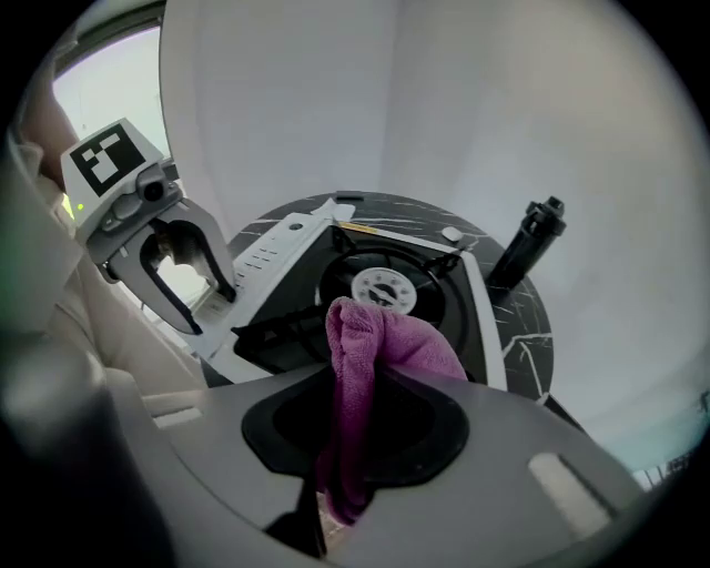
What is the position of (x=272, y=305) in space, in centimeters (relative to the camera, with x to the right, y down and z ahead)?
(-8.2, 2.5, 15.1)

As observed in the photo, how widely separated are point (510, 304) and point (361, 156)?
38.74 inches

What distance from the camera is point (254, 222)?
0.42m

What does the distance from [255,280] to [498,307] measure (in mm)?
411

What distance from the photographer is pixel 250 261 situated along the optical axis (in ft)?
0.62

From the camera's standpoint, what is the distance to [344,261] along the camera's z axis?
0.648 feet

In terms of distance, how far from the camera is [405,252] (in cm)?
22.2

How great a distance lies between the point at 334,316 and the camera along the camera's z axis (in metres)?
0.11

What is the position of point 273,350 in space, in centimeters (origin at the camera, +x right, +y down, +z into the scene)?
(-6.8, 5.7, 12.3)

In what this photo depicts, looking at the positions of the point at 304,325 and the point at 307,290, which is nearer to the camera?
the point at 304,325

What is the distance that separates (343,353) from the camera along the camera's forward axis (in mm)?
99

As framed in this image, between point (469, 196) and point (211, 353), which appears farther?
point (469, 196)

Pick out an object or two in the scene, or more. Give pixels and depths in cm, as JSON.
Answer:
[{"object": "stove", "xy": [283, 244], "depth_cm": 21.7}, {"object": "cloth", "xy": [382, 345], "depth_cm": 10.2}]

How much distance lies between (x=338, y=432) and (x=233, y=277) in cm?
15.6

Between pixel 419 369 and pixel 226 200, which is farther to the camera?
pixel 226 200

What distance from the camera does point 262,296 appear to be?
156 millimetres

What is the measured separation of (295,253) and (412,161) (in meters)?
0.94

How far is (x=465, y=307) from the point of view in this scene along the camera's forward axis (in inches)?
6.46
